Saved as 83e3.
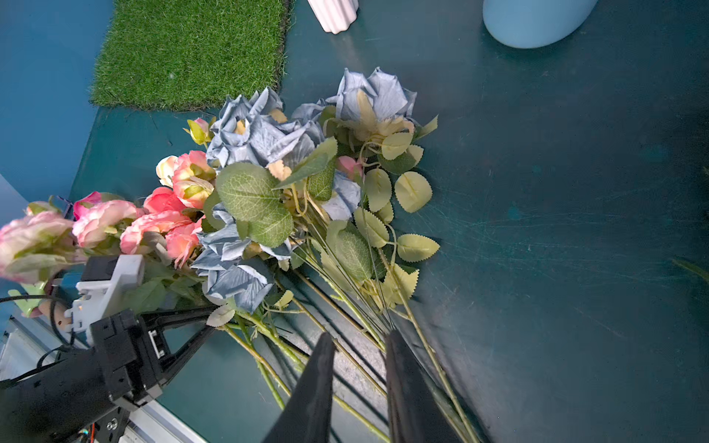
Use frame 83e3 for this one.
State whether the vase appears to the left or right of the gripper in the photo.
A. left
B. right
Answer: B. right
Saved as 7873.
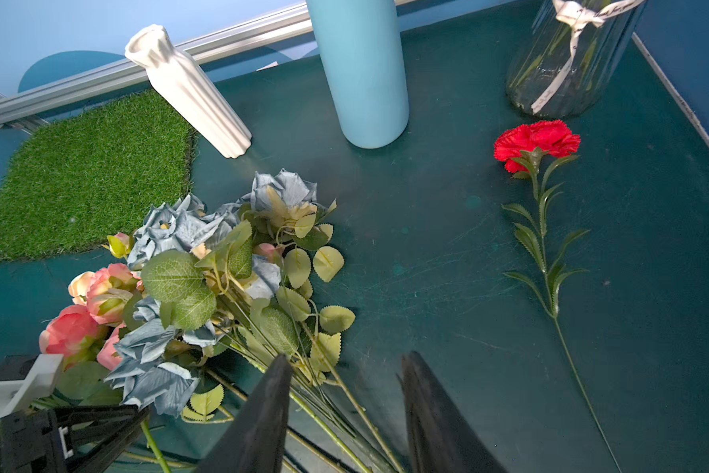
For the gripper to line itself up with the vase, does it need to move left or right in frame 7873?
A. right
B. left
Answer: B. left
